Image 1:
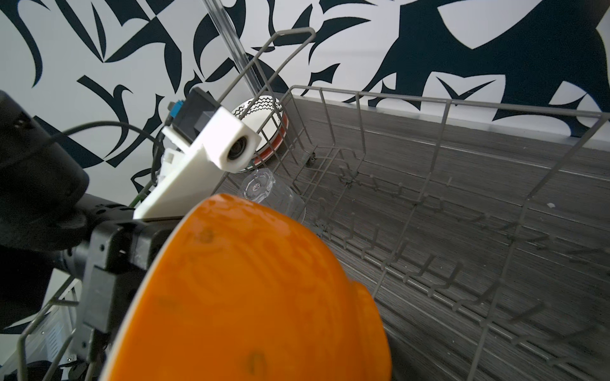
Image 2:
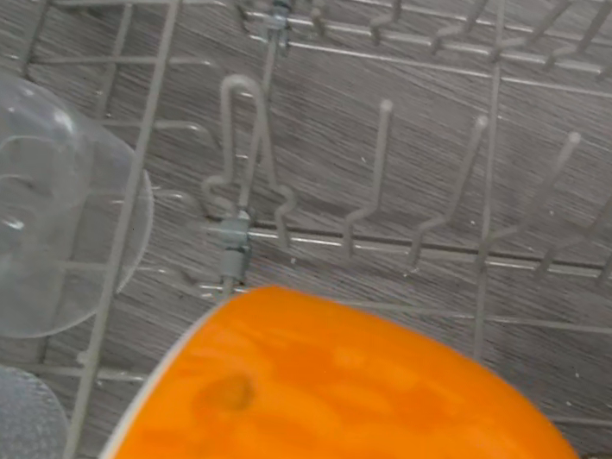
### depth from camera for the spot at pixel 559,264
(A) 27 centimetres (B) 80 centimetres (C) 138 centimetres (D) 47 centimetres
(A)

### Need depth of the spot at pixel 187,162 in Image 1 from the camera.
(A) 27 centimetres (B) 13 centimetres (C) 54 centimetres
(B)

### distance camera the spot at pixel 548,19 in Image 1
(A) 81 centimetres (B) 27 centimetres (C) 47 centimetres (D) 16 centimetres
(B)

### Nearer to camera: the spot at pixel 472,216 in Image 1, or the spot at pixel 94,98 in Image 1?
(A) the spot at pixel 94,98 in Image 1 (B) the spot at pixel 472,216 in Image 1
(B)

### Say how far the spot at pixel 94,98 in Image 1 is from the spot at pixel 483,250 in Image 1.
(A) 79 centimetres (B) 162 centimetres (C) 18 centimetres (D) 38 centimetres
(A)

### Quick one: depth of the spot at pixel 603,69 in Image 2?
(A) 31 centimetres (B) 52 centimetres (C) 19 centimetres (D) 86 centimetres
(A)

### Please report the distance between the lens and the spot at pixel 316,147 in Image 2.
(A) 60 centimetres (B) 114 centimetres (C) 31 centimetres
(C)

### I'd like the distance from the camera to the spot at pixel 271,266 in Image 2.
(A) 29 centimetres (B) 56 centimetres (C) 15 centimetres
(A)

